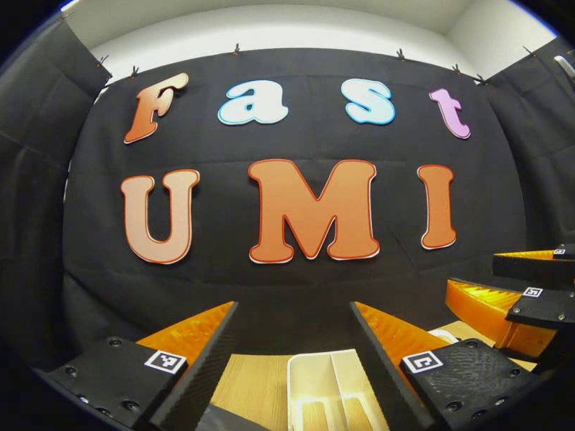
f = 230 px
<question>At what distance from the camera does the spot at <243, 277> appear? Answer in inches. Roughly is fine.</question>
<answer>25 in</answer>
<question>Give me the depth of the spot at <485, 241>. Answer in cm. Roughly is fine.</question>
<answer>62 cm</answer>
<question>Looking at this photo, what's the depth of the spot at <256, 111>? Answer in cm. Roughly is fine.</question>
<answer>63 cm</answer>
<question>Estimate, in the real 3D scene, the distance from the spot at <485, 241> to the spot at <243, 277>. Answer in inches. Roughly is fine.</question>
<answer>35 in</answer>
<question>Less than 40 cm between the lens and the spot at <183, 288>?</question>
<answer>no</answer>
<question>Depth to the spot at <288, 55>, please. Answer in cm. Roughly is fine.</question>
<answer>64 cm</answer>
